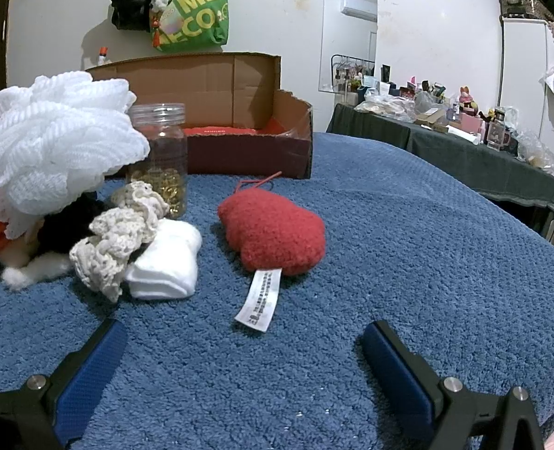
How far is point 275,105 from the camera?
433 millimetres

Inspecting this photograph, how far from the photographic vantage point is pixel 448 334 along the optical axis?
0.351ft

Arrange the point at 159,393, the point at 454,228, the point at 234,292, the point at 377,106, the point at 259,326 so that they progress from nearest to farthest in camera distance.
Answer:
the point at 159,393
the point at 259,326
the point at 234,292
the point at 454,228
the point at 377,106

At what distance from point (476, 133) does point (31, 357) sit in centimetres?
164.3

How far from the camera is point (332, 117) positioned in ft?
4.41

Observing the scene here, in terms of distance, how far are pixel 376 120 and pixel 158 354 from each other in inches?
40.14

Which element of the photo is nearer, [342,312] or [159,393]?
[159,393]

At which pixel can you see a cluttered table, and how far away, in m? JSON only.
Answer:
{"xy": [452, 138], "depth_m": 0.804}

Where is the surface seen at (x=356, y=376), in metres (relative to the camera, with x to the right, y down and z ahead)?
(0.030, 0.053, 0.089)

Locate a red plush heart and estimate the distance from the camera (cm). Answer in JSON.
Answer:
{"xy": [273, 228], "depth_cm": 13.0}

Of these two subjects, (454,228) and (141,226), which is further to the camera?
(454,228)

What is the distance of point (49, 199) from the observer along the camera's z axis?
0.293 ft

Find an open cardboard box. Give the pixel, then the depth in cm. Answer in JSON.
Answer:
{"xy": [243, 138], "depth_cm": 23.4}

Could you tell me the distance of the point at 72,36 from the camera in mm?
912

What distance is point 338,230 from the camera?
18.5 cm

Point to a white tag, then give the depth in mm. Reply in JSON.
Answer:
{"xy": [260, 299], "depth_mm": 117}

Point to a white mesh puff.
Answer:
(57, 148)

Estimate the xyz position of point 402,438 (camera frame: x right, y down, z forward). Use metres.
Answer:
(0.043, 0.067, 0.066)

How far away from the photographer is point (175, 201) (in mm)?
181

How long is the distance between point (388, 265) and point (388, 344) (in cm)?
7.4

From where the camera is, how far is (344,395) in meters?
0.08

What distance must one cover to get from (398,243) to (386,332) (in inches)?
3.82
